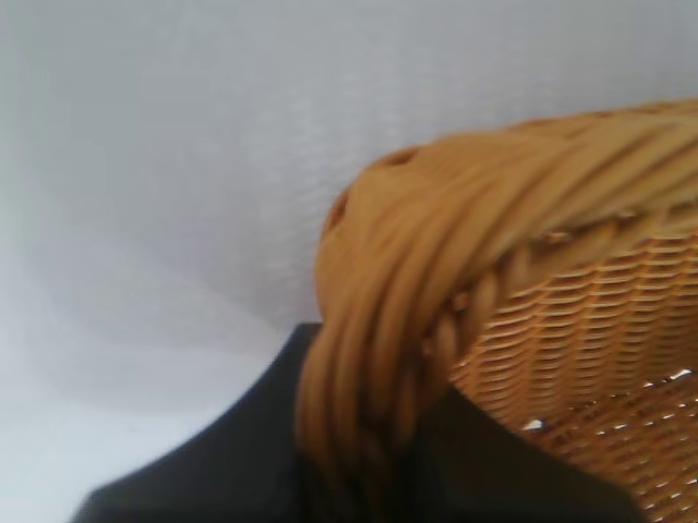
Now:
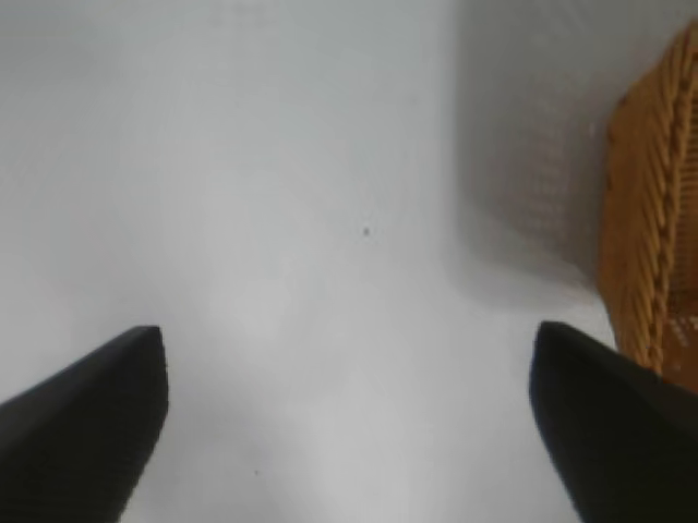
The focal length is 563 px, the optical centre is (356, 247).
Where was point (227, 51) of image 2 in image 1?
out of view
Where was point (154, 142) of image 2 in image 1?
out of view
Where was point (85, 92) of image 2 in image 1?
out of view
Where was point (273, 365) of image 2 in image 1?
out of view
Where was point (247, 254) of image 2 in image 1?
out of view
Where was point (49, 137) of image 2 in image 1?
out of view
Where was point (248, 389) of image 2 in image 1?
out of view
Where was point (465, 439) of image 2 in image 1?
out of view
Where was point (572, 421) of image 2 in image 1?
on the gripper
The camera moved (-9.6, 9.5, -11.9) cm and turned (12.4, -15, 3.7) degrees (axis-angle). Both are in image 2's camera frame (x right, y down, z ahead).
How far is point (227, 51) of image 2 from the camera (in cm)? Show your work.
Same point in image 1: out of view, so can't triangulate
Depth ~ 29.3 cm
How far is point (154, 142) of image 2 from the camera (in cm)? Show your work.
Same point in image 1: out of view, so can't triangulate
Depth ~ 30.1 cm
